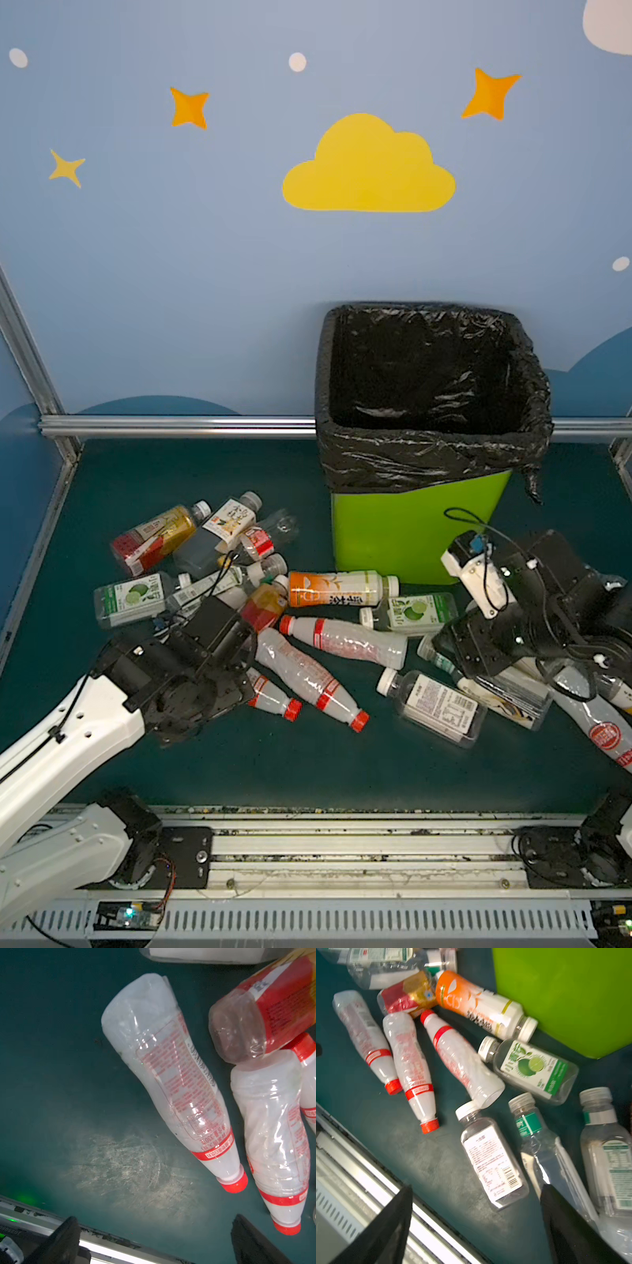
I'd like the distance from the camera to the spot at pixel (593, 1013). Report lengths in mm.

about 222 mm

I'd like the distance from the camera to the spot at pixel (525, 1062). Report lengths in mm.

about 278 mm

I'd like the distance from the camera to the white printed label near (493, 1161). Report lengths in mm.

about 277 mm

I'd like the distance from the camera to the spot at pixel (584, 1018). Report lengths in mm.

about 238 mm

I'd like the distance from the camera to the spot at pixel (483, 1131). Report lengths in mm.

about 280 mm

